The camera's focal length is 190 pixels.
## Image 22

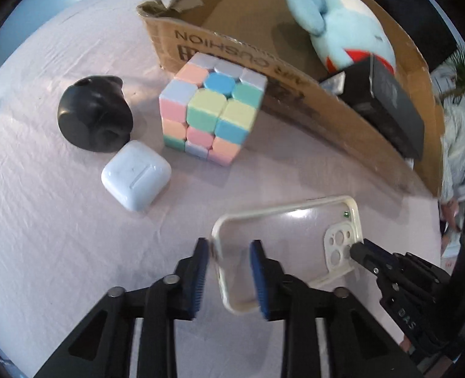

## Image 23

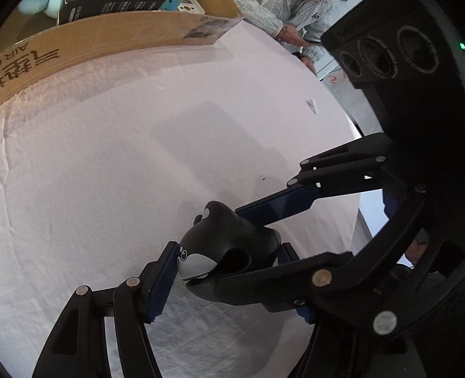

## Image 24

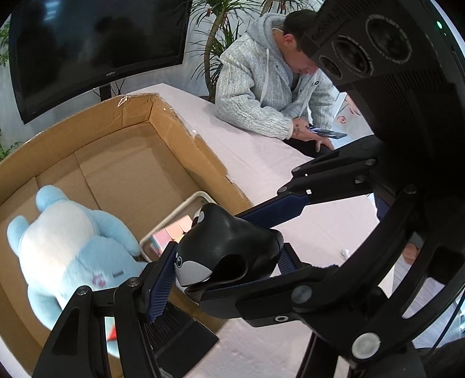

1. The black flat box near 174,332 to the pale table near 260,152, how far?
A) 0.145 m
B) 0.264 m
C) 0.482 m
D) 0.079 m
C) 0.482 m
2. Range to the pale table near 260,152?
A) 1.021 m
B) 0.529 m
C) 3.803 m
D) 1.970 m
B) 0.529 m
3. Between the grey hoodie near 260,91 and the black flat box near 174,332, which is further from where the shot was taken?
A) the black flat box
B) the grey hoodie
B) the grey hoodie
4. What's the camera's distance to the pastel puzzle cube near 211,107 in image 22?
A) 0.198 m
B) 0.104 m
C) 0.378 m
B) 0.104 m
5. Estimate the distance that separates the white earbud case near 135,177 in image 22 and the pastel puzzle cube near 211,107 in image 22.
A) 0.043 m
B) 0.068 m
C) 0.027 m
B) 0.068 m
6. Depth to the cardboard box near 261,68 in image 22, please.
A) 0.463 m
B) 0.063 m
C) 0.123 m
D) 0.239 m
C) 0.123 m
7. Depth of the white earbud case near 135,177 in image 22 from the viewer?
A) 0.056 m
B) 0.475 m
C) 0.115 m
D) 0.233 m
C) 0.115 m
